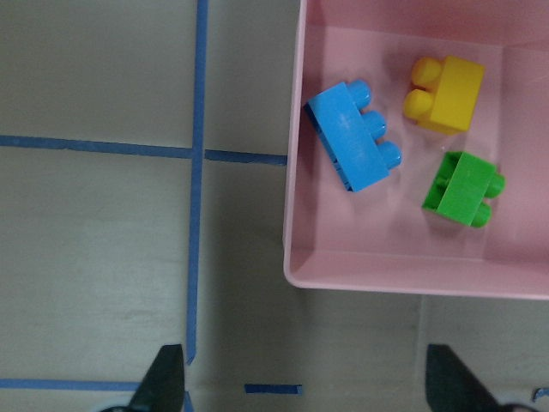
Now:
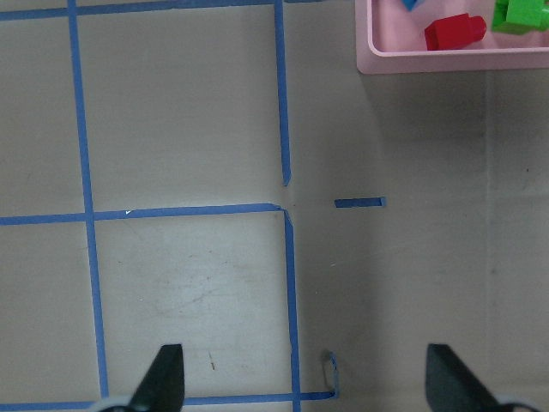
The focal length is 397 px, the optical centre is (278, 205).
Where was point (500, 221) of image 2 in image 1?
hidden
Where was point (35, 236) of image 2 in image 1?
out of view
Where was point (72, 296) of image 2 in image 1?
out of view
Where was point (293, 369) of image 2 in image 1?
out of view
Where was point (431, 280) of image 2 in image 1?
out of view
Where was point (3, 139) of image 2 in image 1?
out of view
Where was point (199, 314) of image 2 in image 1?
out of view
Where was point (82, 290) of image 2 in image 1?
out of view
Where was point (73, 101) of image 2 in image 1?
out of view
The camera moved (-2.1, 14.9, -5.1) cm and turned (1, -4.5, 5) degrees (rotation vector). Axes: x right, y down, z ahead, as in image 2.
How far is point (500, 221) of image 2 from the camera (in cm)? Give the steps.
In image 1: hidden, so can't triangulate
Depth by eye ≈ 47.6 cm
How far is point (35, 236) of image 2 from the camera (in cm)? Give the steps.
In image 1: out of view, so can't triangulate
Depth by eye ≈ 48.7 cm
